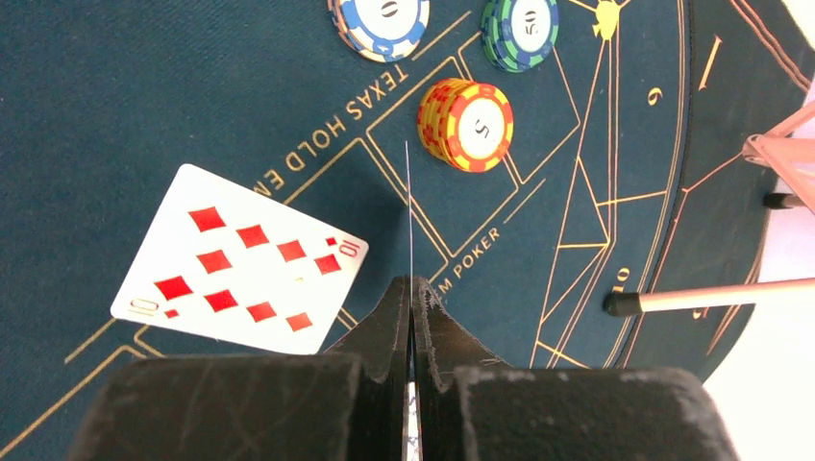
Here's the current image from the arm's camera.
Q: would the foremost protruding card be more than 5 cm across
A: yes
